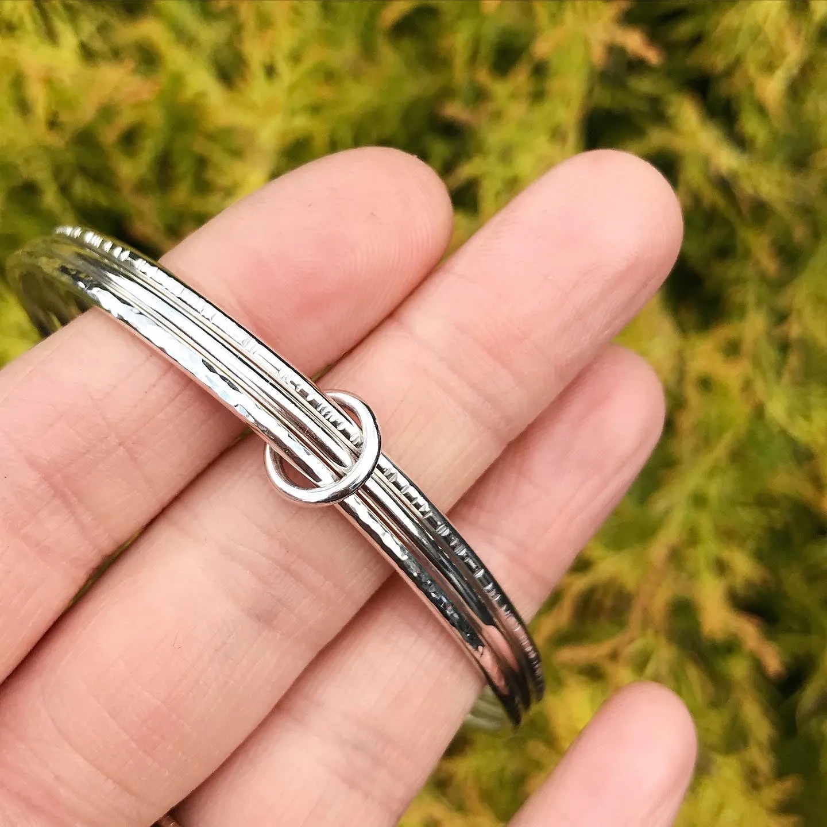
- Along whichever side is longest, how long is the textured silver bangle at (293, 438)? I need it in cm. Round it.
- My estimate is 6 centimeters.
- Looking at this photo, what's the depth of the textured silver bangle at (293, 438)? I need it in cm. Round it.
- It's roughly 12 centimeters from the lens.
